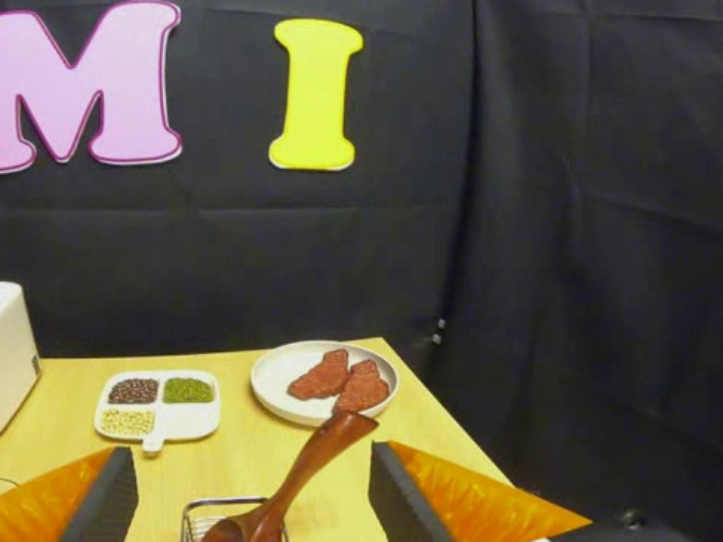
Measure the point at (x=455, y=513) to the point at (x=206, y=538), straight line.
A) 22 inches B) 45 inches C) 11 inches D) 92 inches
C)
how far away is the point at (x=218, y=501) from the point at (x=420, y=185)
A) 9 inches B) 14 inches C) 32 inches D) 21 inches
C)
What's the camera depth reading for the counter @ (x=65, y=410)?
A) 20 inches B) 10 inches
A)
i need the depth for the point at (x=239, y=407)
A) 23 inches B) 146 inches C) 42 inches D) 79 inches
A)
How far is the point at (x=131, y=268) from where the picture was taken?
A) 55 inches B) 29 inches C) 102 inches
B)
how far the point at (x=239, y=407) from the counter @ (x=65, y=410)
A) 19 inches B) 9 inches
B)
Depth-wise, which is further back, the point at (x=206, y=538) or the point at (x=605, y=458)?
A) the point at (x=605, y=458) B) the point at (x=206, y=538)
A)
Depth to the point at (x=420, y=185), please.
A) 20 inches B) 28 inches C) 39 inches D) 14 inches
C)
